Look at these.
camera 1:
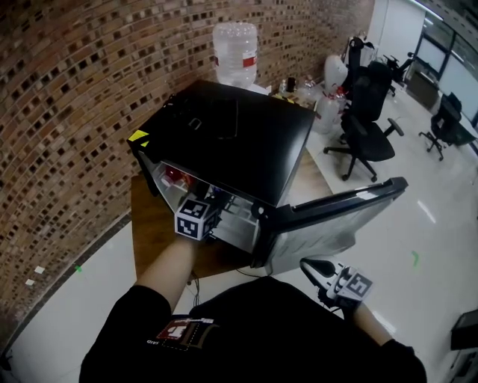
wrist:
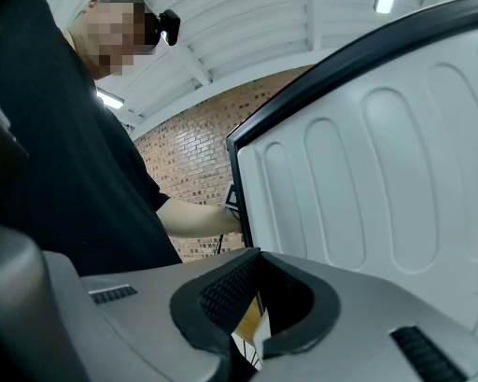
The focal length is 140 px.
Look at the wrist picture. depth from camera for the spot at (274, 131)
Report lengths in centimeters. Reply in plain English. Close to 15.7cm.
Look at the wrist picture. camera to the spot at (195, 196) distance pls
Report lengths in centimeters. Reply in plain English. The camera is 192.6cm from the spot at (195, 196).
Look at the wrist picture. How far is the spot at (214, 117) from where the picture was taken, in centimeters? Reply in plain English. Estimated at 176.0cm.
